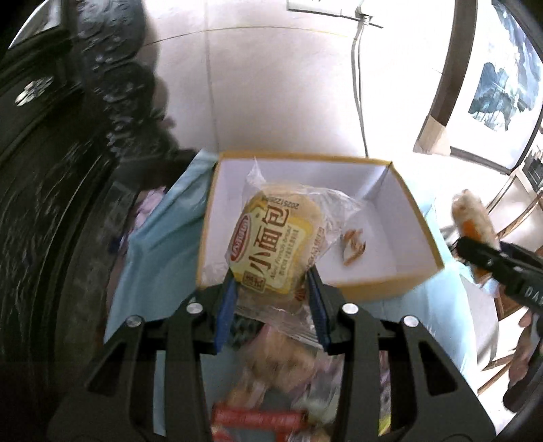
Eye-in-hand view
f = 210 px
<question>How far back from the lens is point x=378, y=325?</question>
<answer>Close to 6.6 centimeters.</answer>
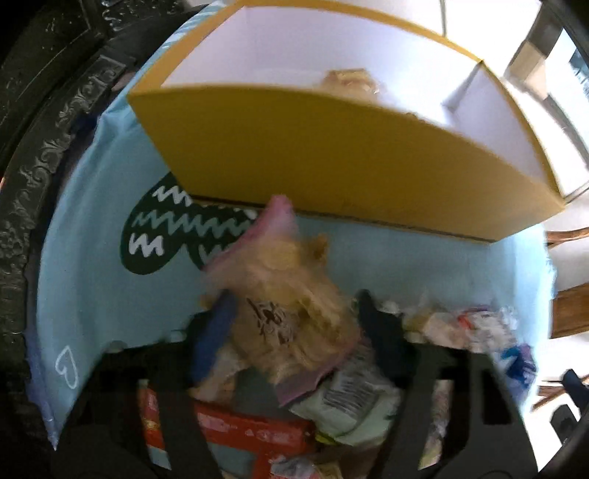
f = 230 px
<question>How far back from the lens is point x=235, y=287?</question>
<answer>Close to 11.7 centimeters.</answer>
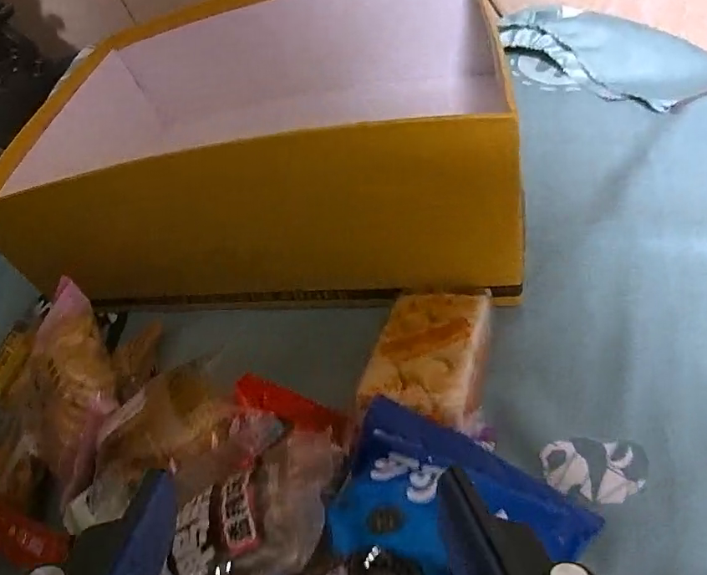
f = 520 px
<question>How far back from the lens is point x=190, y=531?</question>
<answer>Close to 14.5 centimeters.</answer>
